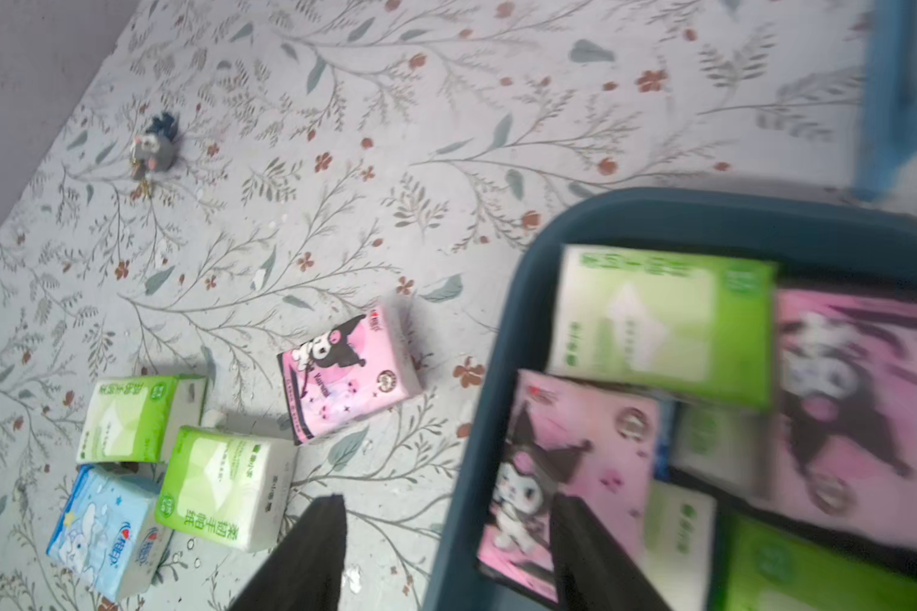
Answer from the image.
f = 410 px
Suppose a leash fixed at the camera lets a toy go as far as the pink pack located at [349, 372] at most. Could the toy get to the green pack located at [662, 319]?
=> yes
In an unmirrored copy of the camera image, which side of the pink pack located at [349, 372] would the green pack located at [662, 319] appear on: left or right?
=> right
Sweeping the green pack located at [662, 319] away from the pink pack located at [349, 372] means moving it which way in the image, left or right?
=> right
